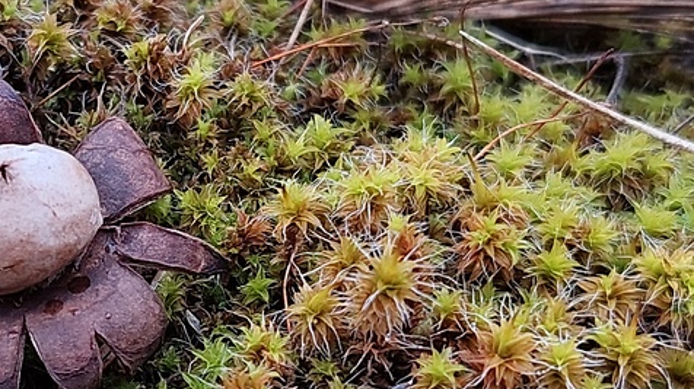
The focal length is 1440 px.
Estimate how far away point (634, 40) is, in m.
0.237
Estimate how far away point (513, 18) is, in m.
0.236
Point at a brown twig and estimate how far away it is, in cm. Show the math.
Location: (320, 42)
Edge pixels: (251, 64), (388, 22)
Size in the image = √((388 − 251)² + (64 − 22)²) = 143 px
True size ≈ 2.2 cm
Depth = focal length × true size ÷ size in the image = 1440 × 2.2 ÷ 143 = 22.2 cm
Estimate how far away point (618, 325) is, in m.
0.182
